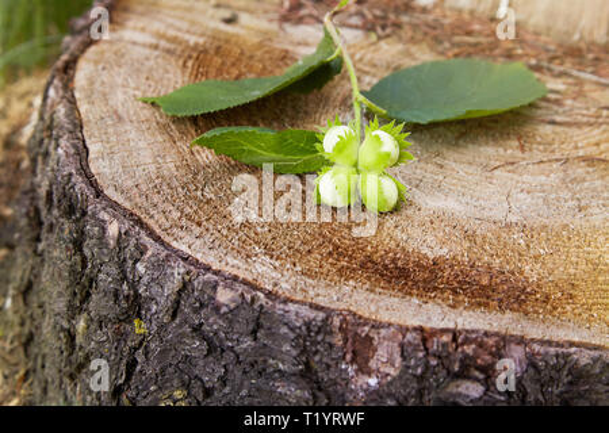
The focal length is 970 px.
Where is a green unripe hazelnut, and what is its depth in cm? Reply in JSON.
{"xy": [378, 192], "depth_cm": 35.9}
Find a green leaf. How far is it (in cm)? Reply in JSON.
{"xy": [251, 87], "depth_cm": 41.9}
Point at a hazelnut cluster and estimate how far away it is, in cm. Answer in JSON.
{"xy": [362, 165], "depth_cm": 35.8}
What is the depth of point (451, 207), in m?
0.378
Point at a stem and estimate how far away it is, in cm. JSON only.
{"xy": [348, 66], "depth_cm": 40.8}
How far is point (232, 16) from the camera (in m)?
0.509
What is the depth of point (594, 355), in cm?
32.9
